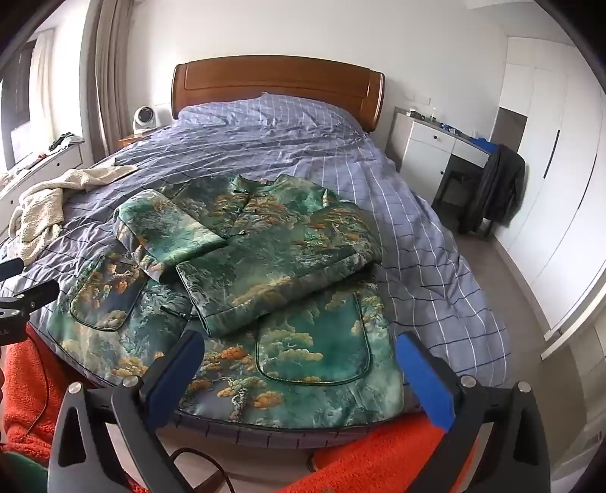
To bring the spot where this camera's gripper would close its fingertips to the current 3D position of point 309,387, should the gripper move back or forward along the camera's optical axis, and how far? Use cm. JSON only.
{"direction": "forward", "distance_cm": 10.3}

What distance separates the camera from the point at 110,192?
1.782ft

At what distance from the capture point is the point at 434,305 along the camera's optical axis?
0.372m

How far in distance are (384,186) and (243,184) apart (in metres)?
0.476

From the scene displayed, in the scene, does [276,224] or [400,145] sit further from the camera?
[400,145]

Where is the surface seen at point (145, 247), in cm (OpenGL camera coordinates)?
(-26.2, 2.5, -33.5)

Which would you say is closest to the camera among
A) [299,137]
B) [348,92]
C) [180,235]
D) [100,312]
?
[100,312]

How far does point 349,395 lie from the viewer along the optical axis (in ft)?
0.730

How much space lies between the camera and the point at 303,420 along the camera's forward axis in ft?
0.666

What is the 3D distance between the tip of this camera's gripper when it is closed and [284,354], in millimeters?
145

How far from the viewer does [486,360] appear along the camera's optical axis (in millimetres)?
257

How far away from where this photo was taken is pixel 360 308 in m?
0.320

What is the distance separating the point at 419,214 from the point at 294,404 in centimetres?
59.7

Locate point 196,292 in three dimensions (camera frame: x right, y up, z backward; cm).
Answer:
(-13.6, -4.1, -28.8)

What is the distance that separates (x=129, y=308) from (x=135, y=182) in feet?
1.801

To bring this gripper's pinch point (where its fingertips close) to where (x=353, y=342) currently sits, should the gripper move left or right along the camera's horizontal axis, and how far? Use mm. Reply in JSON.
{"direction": "right", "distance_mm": 69}

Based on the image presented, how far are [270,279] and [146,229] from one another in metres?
0.258

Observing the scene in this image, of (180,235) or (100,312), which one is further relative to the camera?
(180,235)

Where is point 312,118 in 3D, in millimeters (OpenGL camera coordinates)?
(93, 969, -1365)

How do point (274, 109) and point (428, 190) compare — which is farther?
point (428, 190)

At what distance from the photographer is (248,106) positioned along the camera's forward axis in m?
1.389

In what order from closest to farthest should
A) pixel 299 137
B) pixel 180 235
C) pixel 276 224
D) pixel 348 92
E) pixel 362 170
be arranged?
pixel 180 235 < pixel 276 224 < pixel 362 170 < pixel 299 137 < pixel 348 92

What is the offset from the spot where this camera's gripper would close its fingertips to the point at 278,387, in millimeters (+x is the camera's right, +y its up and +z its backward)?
(-23, -101, -99)

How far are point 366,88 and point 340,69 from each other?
0.878 ft

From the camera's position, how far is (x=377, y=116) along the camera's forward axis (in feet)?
5.245

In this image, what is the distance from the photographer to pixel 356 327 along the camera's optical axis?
0.967 feet

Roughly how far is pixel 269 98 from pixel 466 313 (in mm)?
1778
